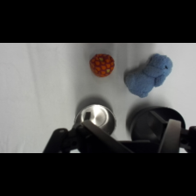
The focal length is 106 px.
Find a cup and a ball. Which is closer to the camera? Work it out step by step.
Cup: pixel (95, 116), depth ≈ 37.7 cm
Ball: pixel (102, 65), depth ≈ 28.8 cm
Compare the depths: 28.8 < 37.7
Closer to the camera: ball
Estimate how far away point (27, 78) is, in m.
0.337
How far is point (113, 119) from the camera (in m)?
0.351
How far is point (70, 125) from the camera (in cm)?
38.2
